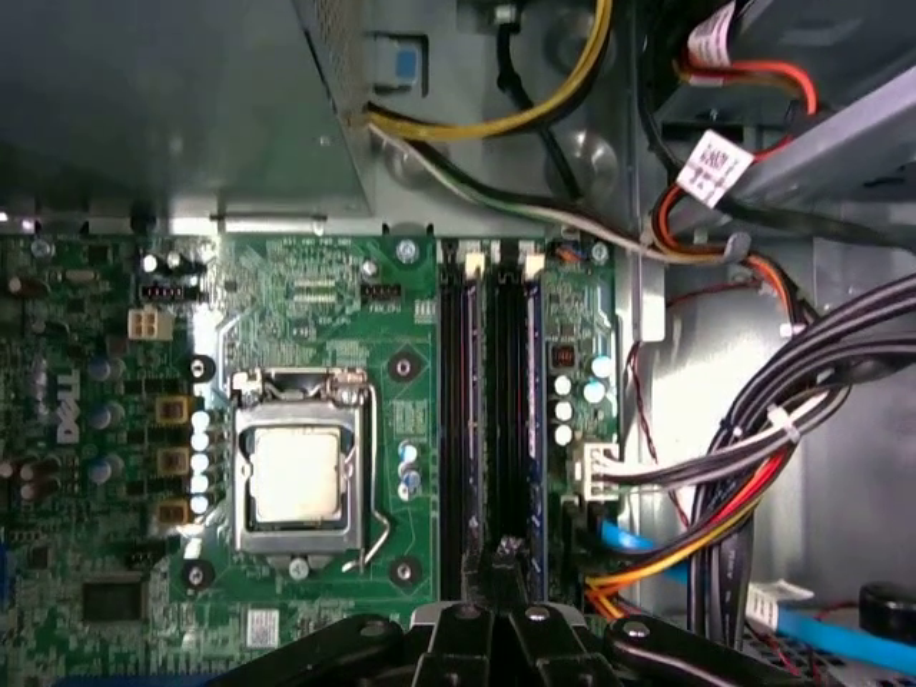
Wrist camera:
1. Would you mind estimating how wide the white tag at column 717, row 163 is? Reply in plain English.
The width of the white tag at column 717, row 163 is 1.3 cm.
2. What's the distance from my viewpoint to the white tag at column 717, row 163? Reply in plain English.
The camera sees the white tag at column 717, row 163 at a depth of 14.2 cm.
